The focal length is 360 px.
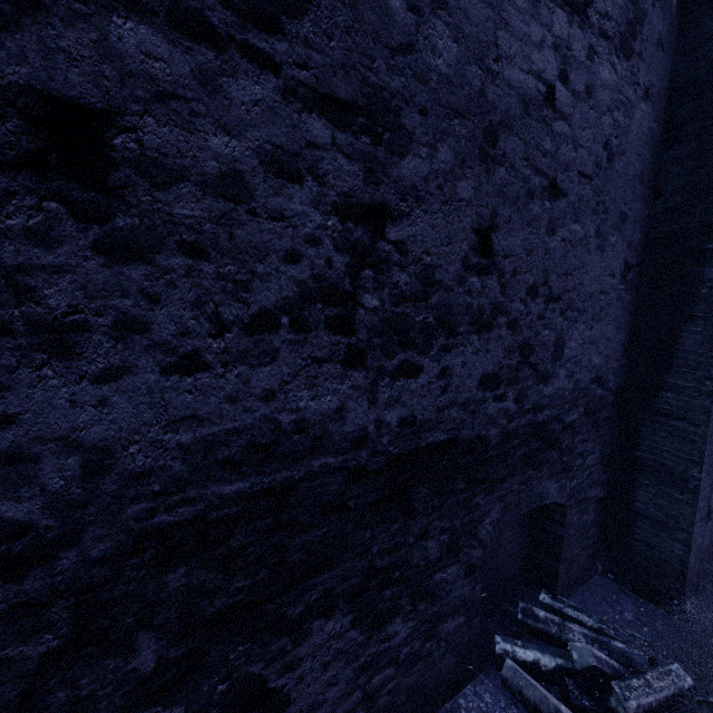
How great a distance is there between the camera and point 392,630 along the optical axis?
2.53 m

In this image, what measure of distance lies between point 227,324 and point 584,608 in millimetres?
4798

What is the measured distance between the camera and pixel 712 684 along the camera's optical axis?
120 inches

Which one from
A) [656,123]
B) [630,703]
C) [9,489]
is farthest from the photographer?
[656,123]

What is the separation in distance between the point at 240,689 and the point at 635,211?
17.2 feet

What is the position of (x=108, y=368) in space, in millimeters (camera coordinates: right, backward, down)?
(-988, -1421, 47)

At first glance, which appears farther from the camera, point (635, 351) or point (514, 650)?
point (635, 351)

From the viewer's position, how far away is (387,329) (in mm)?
2135

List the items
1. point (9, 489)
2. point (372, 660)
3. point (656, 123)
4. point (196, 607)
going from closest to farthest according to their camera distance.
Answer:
1. point (9, 489)
2. point (196, 607)
3. point (372, 660)
4. point (656, 123)

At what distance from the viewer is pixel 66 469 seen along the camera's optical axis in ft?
4.55

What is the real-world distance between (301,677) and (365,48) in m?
3.55

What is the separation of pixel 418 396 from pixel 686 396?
3463mm

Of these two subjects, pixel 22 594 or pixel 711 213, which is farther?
pixel 711 213

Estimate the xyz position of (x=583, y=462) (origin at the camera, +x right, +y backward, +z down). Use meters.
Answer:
(2.50, -3.94, 1.17)

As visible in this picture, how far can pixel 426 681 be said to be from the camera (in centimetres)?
285

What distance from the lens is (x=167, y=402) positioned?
5.08 ft

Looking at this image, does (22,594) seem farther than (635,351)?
No

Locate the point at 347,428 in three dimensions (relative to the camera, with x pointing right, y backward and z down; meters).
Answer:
(-0.05, -2.06, 0.42)

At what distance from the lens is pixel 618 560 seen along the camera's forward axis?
4453 mm

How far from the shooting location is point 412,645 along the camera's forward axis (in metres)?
2.69

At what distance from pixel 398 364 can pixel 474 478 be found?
4.23 feet

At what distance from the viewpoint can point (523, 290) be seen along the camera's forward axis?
2.84 meters

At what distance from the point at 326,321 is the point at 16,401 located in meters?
1.29
